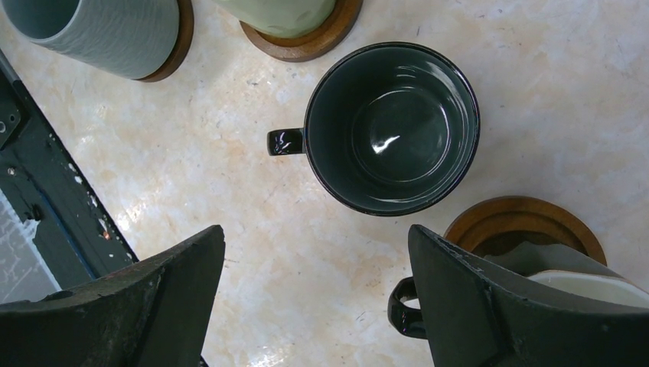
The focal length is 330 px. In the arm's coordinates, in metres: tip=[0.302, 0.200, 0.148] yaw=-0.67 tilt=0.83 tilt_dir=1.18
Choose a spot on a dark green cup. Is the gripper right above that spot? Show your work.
Dark green cup: at (386, 139)
Going straight down, the gripper lands at: (365, 197)
Offset right in the picture ≈ 0.018 m
Offset up in the picture ≈ 0.047 m
Picture right, in the arm's axes = (cos(yaw), sin(yaw)) = (cos(-0.67), sin(-0.67)) = (0.784, -0.621)
Picture up, in the arm's axes = (-sin(yaw), cos(yaw)) = (0.621, 0.784)
Move = offset right × picture right + offset up × picture up = 0.018 × (0.784, -0.621) + 0.047 × (0.621, 0.784) = (0.043, 0.026) m
Goal = tip + move = (0.302, 0.200) + (0.043, 0.026) = (0.345, 0.226) m
Distance to move = √(0.043² + 0.026²) = 0.050 m
Lined up (within 0.02 m)? 0.050 ≥ 0.02, so no
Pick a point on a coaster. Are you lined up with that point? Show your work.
Coaster: at (507, 221)
Going straight down, the gripper lands at: (365, 197)
Offset right in the picture ≈ 0.105 m
Offset up in the picture ≈ -0.011 m
Picture right, in the arm's axes = (cos(yaw), sin(yaw)) = (cos(-0.67), sin(-0.67)) = (0.784, -0.621)
Picture up, in the arm's axes = (-sin(yaw), cos(yaw)) = (0.621, 0.784)
Move = offset right × picture right + offset up × picture up = 0.105 × (0.784, -0.621) + (-0.011) × (0.621, 0.784) = (0.075, -0.074) m
Goal = tip + move = (0.302, 0.200) + (0.075, -0.074) = (0.377, 0.126) m
Distance to move = √(0.075² + (-0.074)²) = 0.105 m
Lined up (within 0.02 m)? 0.105 ≥ 0.02, so no
